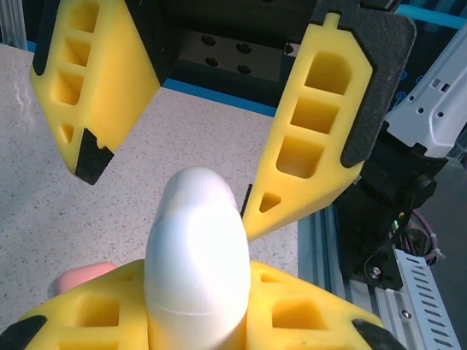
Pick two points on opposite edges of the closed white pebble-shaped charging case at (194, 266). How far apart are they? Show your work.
True size ≈ 2.0 cm
Opposite edges: (144, 266), (249, 266)
Apparent size = 249 − 144 = 105 px
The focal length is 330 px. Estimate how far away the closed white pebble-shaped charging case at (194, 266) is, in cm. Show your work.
Depth = focal length × true size / apparent size = 330 × 2.0 / 105 = 6.3 cm
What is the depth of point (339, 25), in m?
0.085
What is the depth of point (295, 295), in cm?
6.8
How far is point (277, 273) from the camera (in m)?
0.078
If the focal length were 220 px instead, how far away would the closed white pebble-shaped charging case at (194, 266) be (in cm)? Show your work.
Depth = focal length × true size / apparent size = 220 × 2.0 / 105 = 4.2 cm
